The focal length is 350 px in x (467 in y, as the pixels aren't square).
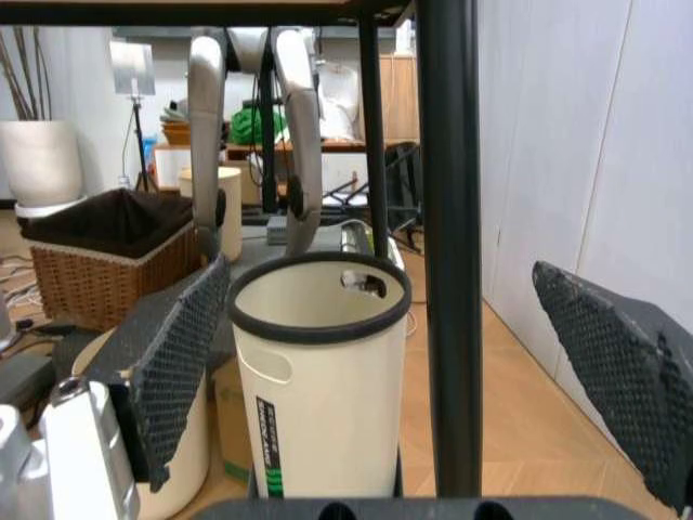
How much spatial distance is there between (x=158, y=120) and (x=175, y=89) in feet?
0.711

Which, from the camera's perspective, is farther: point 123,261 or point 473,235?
point 123,261

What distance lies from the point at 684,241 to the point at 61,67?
332.2 centimetres

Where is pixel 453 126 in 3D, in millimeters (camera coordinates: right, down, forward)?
(88, -81, 280)

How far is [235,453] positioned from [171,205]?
0.826 meters

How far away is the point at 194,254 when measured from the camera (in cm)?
125.7

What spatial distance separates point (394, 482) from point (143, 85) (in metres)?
2.154

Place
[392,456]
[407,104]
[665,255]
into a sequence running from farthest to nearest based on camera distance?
1. [407,104]
2. [665,255]
3. [392,456]

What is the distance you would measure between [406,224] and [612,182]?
1.035 meters

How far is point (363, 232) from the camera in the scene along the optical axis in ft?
5.896

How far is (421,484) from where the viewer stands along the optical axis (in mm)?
737

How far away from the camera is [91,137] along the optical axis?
8.335 feet

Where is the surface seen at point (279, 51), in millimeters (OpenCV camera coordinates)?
(-180, -447, 990)

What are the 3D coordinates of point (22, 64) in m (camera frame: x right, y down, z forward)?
(-2.064, -0.950, 2.233)

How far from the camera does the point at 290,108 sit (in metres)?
0.967

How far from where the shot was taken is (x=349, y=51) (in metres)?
2.410

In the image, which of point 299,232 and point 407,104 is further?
point 407,104

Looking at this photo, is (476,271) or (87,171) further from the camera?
(87,171)

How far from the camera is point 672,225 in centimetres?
69.8

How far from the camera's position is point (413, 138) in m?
2.231

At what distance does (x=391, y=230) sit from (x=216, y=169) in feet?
3.607

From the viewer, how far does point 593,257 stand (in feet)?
2.910

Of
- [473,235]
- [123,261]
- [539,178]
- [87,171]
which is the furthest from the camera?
[87,171]
